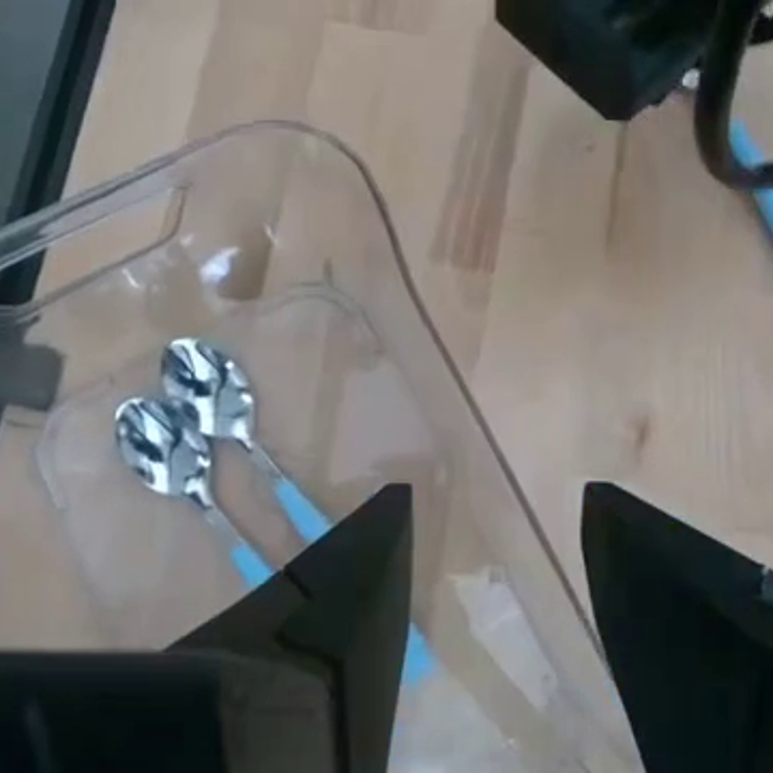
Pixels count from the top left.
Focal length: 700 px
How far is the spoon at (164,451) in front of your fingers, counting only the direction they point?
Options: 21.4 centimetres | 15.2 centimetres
15.2 centimetres
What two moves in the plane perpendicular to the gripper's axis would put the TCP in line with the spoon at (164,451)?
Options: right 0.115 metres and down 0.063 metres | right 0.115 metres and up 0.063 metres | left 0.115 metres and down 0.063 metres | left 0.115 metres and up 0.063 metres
left 0.115 metres and down 0.063 metres
